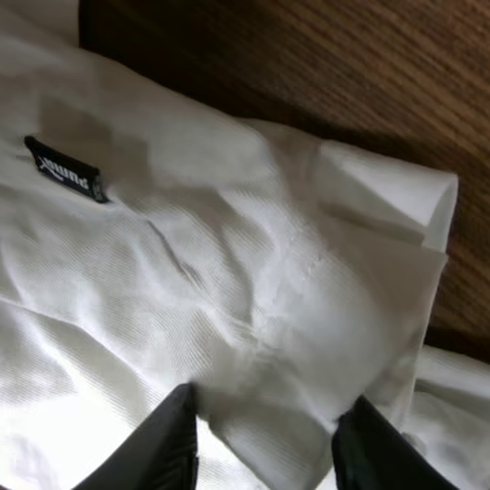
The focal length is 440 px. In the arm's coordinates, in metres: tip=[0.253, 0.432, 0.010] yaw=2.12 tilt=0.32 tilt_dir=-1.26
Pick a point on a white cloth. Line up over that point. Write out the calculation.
White cloth: at (42, 304)
Where the gripper would land: (272, 405)
Gap right in the picture ≈ -0.059 m
Gap up in the picture ≈ 0.014 m
Picture right, in the arm's axes = (cos(yaw), sin(yaw)) = (cos(2.12), sin(2.12)) = (-0.522, 0.853)
Picture up, in the arm's axes = (-sin(yaw), cos(yaw)) = (-0.853, -0.522)
Move = gap right × picture right + gap up × picture up = -0.059 × (-0.522, 0.853) + 0.014 × (-0.853, -0.522) = (0.019, -0.058) m
Target = tip + move = (0.253, 0.432) + (0.019, -0.058) = (0.272, 0.374) m
Length of the move = √(0.019² + (-0.058)²) = 0.061 m
Lined up before the move (within 0.02 m)? 0.061 ≥ 0.02, so no
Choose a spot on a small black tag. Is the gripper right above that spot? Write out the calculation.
Small black tag: at (70, 172)
Where the gripper would land: (272, 405)
Gap right in the picture ≈ -0.043 m
Gap up in the picture ≈ 0.048 m
Picture right, in the arm's axes = (cos(yaw), sin(yaw)) = (cos(2.12), sin(2.12)) = (-0.522, 0.853)
Picture up, in the arm's axes = (-sin(yaw), cos(yaw)) = (-0.853, -0.522)
Move = gap right × picture right + gap up × picture up = -0.043 × (-0.522, 0.853) + 0.048 × (-0.853, -0.522) = (-0.018, -0.062) m
Target = tip + move = (0.253, 0.432) + (-0.018, -0.062) = (0.235, 0.370) m
Length of the move = √((-0.018)² + (-0.062)²) = 0.065 m
Lined up (within 0.02 m)? 0.065 ≥ 0.02, so no
